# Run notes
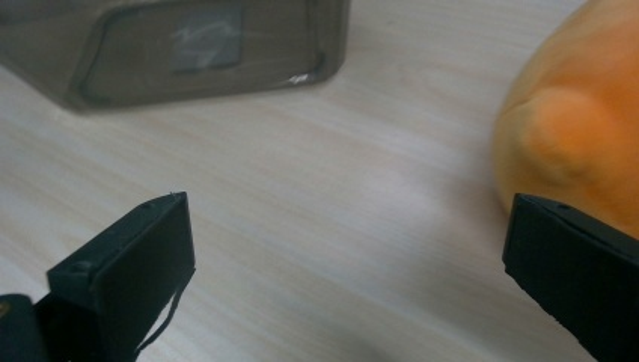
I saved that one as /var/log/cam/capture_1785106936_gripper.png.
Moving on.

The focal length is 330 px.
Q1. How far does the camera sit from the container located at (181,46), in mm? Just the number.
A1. 246

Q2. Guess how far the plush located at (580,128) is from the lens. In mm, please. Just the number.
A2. 92

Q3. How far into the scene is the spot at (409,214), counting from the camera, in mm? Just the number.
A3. 170

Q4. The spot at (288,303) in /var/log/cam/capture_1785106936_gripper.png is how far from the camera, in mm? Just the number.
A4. 152

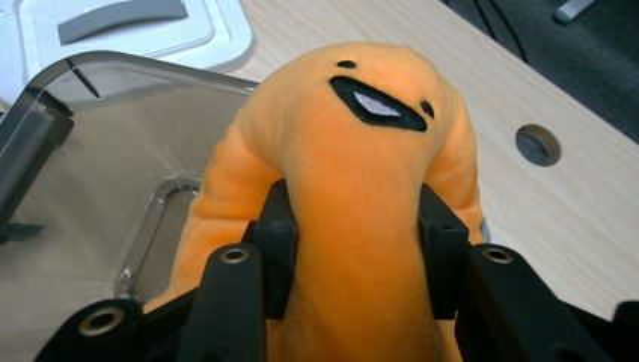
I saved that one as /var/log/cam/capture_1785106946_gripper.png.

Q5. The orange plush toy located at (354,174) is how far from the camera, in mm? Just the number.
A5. 76

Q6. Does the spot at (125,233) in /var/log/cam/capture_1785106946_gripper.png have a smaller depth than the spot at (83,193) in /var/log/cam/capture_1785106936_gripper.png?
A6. no

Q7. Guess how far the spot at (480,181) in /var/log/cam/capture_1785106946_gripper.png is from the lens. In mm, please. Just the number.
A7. 319

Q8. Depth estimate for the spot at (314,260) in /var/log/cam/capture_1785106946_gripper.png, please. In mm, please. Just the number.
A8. 76

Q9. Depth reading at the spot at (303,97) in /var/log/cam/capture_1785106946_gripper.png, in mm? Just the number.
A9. 83

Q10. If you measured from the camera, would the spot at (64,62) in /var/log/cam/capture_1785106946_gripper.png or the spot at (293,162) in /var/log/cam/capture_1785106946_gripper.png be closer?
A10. spot at (293,162) in /var/log/cam/capture_1785106946_gripper.png

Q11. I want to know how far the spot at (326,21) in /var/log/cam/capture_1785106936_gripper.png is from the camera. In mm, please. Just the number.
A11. 249

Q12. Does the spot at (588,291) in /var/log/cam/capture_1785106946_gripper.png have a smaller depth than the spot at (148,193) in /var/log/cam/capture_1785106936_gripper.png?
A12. no

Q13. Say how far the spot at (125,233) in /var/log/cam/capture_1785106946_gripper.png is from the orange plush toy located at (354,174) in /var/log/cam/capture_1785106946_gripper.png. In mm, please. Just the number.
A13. 261

